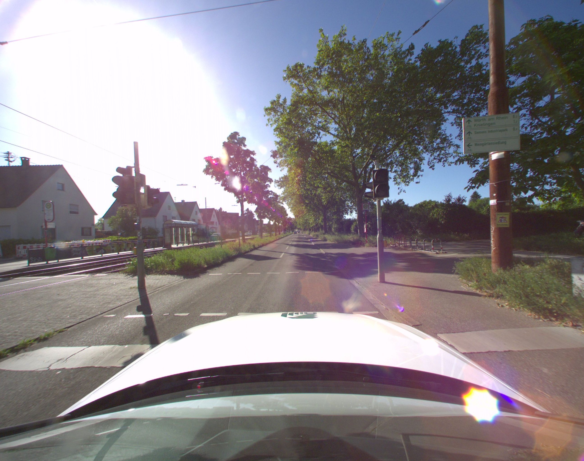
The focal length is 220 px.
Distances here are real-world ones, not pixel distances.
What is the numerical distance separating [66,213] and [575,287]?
4316 cm

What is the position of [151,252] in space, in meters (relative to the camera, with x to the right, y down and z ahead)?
(-12.36, 1.94, 18.73)

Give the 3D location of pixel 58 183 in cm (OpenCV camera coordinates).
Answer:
(-3076, -585, 2828)

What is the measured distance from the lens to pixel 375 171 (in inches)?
231

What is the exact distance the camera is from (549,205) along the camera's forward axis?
14784mm

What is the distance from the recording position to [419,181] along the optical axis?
16614mm

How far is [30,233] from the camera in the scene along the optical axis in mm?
24866

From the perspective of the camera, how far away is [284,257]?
12.6 metres

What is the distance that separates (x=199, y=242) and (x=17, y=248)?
16.1m

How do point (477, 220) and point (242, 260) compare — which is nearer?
point (242, 260)

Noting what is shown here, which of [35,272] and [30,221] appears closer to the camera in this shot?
[35,272]

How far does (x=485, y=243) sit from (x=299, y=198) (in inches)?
904

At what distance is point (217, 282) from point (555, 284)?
736 centimetres

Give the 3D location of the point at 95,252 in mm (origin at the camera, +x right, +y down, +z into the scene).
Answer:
(-14231, 1655, 15495)

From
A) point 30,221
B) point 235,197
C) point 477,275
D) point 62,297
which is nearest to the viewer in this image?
point 477,275

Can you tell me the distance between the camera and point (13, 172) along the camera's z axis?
27.5 meters

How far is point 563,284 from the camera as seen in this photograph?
10.2ft

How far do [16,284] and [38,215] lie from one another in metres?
29.0

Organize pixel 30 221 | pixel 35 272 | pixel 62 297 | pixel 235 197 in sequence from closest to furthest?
pixel 62 297, pixel 35 272, pixel 235 197, pixel 30 221

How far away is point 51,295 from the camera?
5.35 metres

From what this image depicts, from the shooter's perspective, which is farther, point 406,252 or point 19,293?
point 406,252

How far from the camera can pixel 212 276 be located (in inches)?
298

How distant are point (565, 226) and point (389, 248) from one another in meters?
15.7
